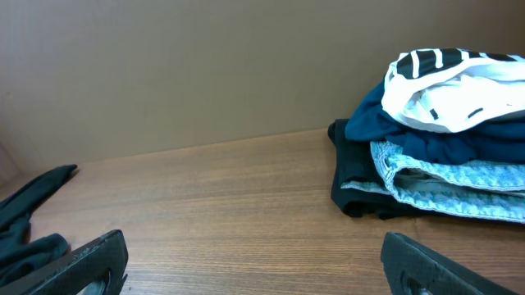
Does the blue garment near [490, 142] lie on the left-hand or right-hand side of the gripper? Tell me briefly.
Answer:
From what I can see, right.
Give me the depth of the blue garment near [490, 142]. Tell me briefly.
Answer:
Maybe 310 mm.
